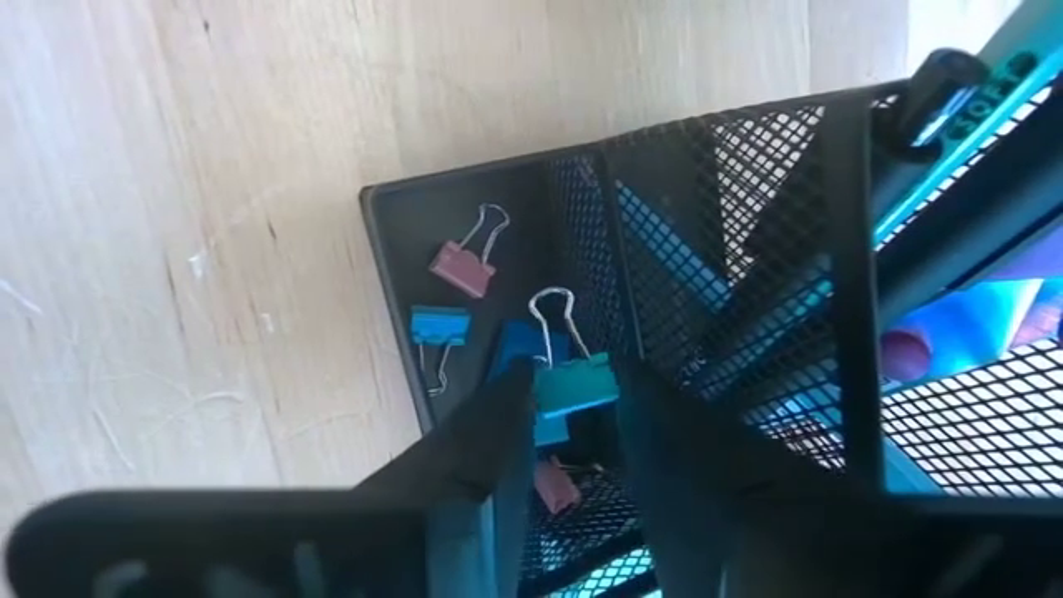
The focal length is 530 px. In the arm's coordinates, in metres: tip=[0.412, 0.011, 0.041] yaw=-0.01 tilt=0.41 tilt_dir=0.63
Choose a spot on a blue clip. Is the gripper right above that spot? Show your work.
Blue clip: pixel (435, 326)
Spot straight below the gripper: (517, 346)
Error right in the image ≈ -0.023 m
Error up in the image ≈ 0.007 m
Image right, in the arm's axes = (cos(yaw), sin(yaw)) = (cos(-0.01), sin(-0.01)) = (1.000, -0.010)
Image up, in the arm's axes = (-sin(yaw), cos(yaw)) = (0.010, 1.000)
Move = error right · image right + error up · image up = -0.023 · (1.000, -0.010) + 0.007 · (0.010, 1.000) = (-0.023, 0.007) m
Target = tip + move = (0.412, 0.011) + (-0.023, 0.007) = (0.389, 0.018) m
Length of the move = √((-0.023)² + 0.007²) = 0.024 m
Lined up (within 0.02 m)? 0.024 ≥ 0.02, so no
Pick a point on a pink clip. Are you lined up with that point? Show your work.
Pink clip: pixel (465, 263)
Spot straight below the gripper: (517, 346)
Error right in the image ≈ -0.015 m
Error up in the image ≈ 0.024 m
Image right, in the arm's axes = (cos(yaw), sin(yaw)) = (cos(-0.01), sin(-0.01)) = (1.000, -0.010)
Image up, in the arm's axes = (-sin(yaw), cos(yaw)) = (0.010, 1.000)
Move = error right · image right + error up · image up = -0.015 · (1.000, -0.010) + 0.024 · (0.010, 1.000) = (-0.015, 0.024) m
Target = tip + move = (0.412, 0.011) + (-0.015, 0.024) = (0.397, 0.035) m
Length of the move = √((-0.015)² + 0.024²) = 0.028 m
Lined up (within 0.02 m)? 0.028 ≥ 0.02, so no
